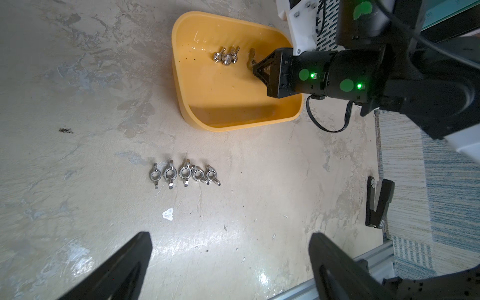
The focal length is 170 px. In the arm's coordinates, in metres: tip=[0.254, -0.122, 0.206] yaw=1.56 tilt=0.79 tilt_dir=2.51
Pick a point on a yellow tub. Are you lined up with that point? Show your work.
Yellow tub: at (224, 100)
Spot straight below the gripper: (170, 197)
Offset right in the image ≈ 0.085 m
Offset up in the image ≈ 0.161 m
Image right, in the arm's axes = (cos(yaw), sin(yaw)) = (cos(1.56), sin(1.56)) = (0.011, 1.000)
Image up, in the arm's axes = (-sin(yaw), cos(yaw)) = (-1.000, 0.011)
Move = offset right * image right + offset up * image up = 0.085 * (0.011, 1.000) + 0.161 * (-1.000, 0.011) = (-0.160, 0.087) m
New position = tip + move = (0.254, -0.122) + (-0.160, 0.087) = (0.094, -0.035) m
Distance to move = sqrt((-0.160)^2 + 0.087^2) = 0.182 m
Lined up (within 0.02 m)? 0.182 >= 0.02, so no
